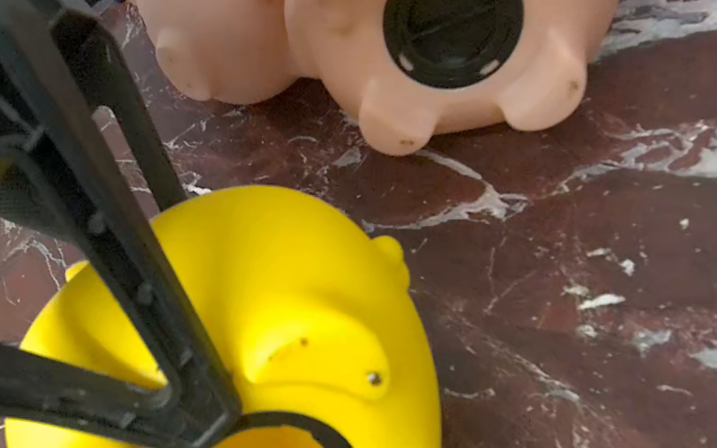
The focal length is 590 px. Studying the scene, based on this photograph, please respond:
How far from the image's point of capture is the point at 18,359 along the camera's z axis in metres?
0.097

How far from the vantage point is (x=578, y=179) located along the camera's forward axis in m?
0.240

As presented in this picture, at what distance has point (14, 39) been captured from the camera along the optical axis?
74 millimetres

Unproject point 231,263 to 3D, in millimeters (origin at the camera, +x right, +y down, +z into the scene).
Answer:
(-30, 9, 133)

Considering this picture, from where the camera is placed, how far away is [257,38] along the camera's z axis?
0.927 ft

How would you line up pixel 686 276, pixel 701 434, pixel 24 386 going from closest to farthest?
pixel 24 386, pixel 701 434, pixel 686 276

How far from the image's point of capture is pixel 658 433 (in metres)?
0.178

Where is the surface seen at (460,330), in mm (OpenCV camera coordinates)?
(33, 35, 216)

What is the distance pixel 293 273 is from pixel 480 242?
0.388 feet

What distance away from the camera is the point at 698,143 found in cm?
23.3

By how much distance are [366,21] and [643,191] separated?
0.356 feet

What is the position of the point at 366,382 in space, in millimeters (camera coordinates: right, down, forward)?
(1, 32, 127)

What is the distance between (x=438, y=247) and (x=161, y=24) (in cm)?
16.5

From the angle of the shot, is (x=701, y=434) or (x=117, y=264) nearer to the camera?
(x=117, y=264)

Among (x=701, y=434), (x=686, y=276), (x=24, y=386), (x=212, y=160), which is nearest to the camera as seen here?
(x=24, y=386)

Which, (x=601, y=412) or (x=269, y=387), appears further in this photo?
(x=601, y=412)

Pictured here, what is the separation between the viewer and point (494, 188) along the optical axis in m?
0.250

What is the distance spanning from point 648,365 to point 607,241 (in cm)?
4.5

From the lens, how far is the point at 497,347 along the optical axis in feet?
0.681

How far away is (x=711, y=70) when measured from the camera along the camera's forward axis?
0.251m

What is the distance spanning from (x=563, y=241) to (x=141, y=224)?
16.7 centimetres

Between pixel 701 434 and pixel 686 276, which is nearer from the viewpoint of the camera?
pixel 701 434
